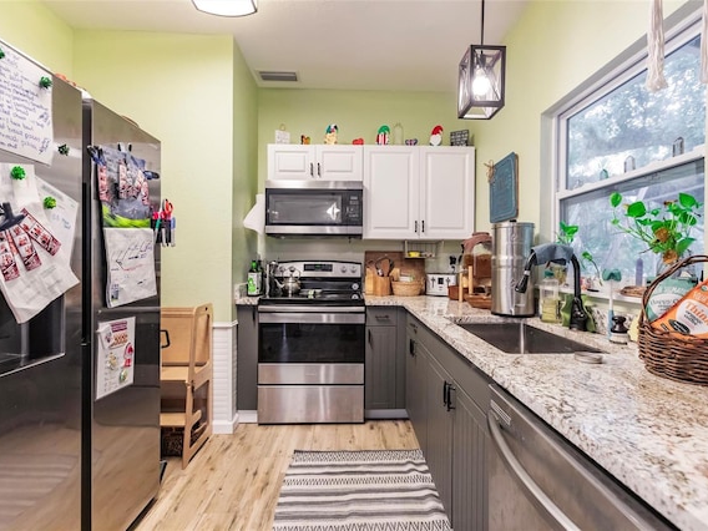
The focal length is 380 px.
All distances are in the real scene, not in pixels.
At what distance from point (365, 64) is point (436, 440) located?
8.78ft

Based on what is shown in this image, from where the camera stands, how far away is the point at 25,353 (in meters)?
1.14

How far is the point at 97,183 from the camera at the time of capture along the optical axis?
53.5 inches

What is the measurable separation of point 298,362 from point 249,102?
6.94 feet

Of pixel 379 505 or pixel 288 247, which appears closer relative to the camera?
pixel 379 505

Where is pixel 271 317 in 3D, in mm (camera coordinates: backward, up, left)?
(-2736, -372, 596)

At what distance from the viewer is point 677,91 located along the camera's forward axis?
1.37m

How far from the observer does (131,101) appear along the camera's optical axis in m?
2.62

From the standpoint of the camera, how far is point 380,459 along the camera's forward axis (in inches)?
89.1

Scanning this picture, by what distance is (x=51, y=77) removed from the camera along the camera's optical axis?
3.83 ft

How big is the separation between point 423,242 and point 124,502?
2.74 m

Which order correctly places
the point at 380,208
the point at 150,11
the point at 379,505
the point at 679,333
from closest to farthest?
the point at 679,333 < the point at 379,505 < the point at 150,11 < the point at 380,208

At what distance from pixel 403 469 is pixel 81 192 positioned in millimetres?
2040

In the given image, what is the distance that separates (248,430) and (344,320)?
1.02 m

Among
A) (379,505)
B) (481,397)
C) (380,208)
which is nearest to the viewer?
(481,397)

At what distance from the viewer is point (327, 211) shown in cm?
298

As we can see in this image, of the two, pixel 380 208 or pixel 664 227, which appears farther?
pixel 380 208

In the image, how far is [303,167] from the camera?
3093mm

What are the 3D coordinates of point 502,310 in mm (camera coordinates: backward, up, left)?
(-2021, -242, -794)

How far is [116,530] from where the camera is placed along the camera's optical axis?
1.51m

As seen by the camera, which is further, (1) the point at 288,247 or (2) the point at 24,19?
(1) the point at 288,247

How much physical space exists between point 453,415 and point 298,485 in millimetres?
1002

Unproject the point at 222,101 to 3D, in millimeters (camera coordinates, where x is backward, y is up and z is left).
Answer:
(-2630, 1133, 909)
